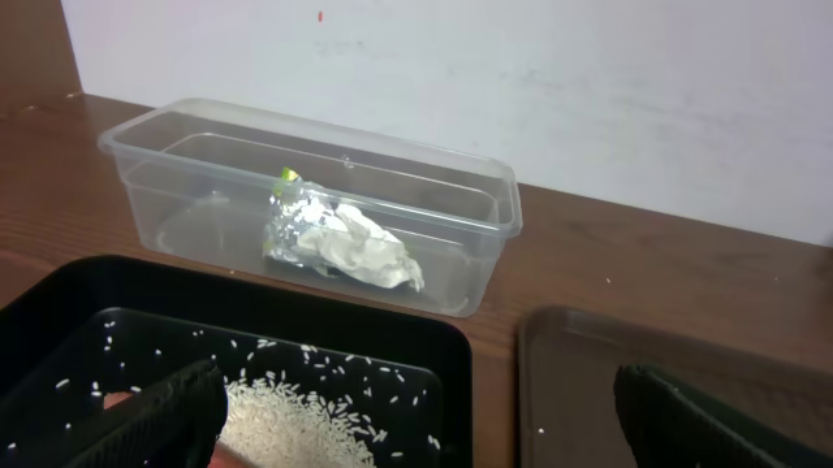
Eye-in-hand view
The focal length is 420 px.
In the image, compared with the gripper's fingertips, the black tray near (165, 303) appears higher.
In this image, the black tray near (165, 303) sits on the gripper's left.
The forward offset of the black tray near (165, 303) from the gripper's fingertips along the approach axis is 7 in.
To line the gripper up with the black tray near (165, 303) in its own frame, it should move 7 in to the left and 4 in down.
